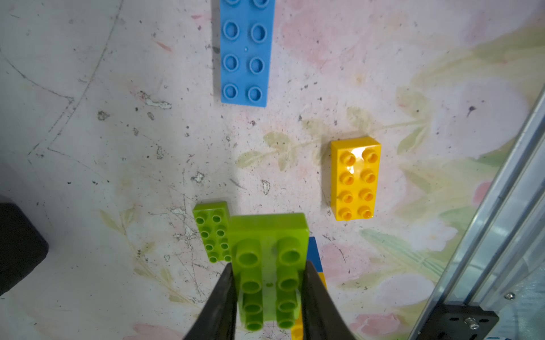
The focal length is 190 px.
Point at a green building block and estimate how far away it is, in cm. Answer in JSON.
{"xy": [211, 214], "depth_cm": 18.1}
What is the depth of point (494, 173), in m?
0.17
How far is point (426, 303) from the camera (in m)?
0.24
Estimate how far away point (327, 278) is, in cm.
22.7
